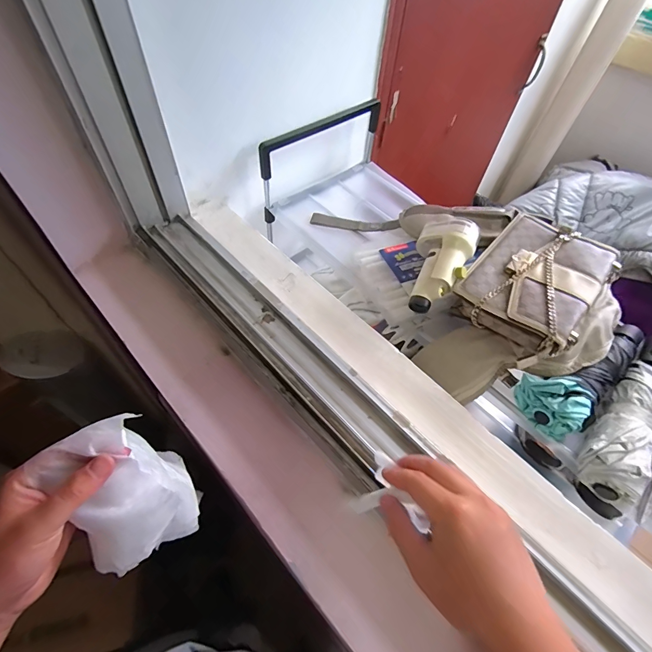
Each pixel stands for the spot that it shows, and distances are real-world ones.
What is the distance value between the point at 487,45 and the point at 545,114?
0.666m

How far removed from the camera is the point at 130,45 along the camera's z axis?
1.370 feet

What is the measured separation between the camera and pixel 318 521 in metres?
0.381

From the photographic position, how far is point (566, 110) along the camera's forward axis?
1.372 m

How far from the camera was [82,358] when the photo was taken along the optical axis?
82.9 cm

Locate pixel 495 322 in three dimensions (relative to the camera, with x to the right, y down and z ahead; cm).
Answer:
(23.0, -0.4, 50.3)

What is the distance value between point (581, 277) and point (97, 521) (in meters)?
0.615

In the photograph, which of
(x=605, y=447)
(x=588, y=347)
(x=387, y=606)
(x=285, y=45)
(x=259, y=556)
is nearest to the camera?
(x=387, y=606)

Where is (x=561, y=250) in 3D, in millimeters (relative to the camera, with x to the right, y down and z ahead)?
(346, -111, 544)

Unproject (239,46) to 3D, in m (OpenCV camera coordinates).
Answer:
(-0.124, -0.400, 0.530)

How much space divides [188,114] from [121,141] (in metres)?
0.099

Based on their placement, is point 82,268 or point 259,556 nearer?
point 82,268

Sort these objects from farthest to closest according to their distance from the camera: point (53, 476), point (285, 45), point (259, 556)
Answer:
point (259, 556) → point (285, 45) → point (53, 476)

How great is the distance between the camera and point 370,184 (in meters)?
0.825

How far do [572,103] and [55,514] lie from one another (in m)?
1.801

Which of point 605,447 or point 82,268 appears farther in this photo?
point 82,268

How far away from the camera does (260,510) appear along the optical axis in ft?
1.289

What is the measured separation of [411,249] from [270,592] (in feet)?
3.238

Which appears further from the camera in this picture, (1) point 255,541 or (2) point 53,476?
(1) point 255,541

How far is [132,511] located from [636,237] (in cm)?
162.8

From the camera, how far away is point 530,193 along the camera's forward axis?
1.449 meters

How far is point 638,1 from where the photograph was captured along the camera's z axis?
3.678 ft

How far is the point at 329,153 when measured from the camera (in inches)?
30.70
